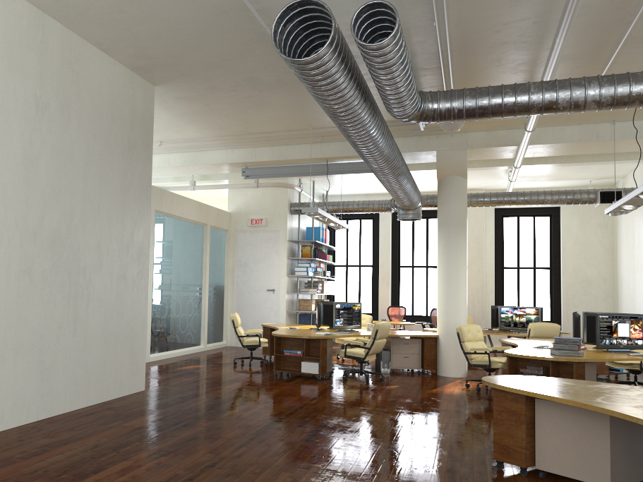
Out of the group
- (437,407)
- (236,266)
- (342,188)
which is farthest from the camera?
(342,188)

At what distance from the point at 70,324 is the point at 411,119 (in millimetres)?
4474

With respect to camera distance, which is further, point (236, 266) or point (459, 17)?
point (236, 266)

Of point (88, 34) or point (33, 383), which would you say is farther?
point (88, 34)

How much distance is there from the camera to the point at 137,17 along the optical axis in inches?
263

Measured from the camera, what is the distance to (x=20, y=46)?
237 inches

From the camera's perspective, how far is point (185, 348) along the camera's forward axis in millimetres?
13734

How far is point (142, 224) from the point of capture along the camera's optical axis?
857 cm

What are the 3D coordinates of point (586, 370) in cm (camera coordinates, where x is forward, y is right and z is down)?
(918, 341, 172)

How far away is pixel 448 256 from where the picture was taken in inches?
486

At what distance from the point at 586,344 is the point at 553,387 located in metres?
6.25

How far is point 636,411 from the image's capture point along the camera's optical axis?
4.73 m

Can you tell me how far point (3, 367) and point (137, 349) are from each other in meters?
2.79

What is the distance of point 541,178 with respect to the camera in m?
16.9

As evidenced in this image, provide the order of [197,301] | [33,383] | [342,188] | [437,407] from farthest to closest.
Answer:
[342,188] > [197,301] > [437,407] > [33,383]

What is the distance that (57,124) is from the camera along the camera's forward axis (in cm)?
662

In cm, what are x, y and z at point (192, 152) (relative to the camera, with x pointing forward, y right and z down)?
(1332, -276, -192)

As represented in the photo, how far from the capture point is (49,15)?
6477 millimetres

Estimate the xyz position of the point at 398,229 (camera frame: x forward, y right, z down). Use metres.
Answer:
(19.54, 2.21, -0.35)

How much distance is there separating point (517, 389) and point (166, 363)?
26.0 feet

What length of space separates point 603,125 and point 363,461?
8345mm

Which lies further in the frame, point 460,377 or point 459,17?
point 460,377

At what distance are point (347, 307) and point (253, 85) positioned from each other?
5.04 metres
